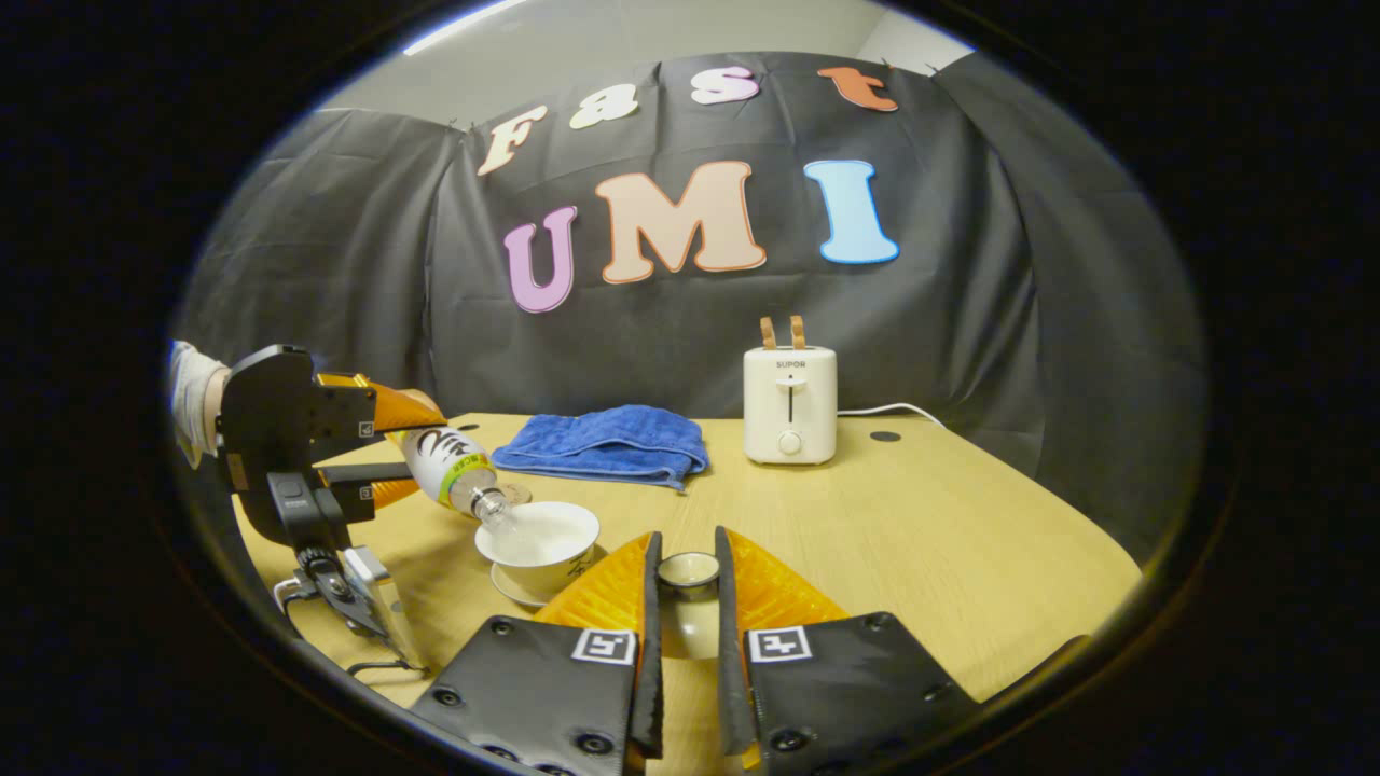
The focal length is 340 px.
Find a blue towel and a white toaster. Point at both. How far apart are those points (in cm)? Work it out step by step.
Blue towel: pixel (630, 443), depth: about 45.8 cm
White toaster: pixel (788, 373), depth: about 42.0 cm
Offset across the image: about 23.1 cm
Depth offset = 45.8 - 42.0 = 3.8 cm
Straight-line distance = sqrt(offset across the image^2 + depth offset^2) = sqrt(23.1^2 + 3.8^2) = 23.4 cm
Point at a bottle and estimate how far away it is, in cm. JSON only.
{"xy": [447, 459], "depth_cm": 19.1}
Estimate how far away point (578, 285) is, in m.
0.804
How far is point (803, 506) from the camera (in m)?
0.331
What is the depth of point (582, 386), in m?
0.852
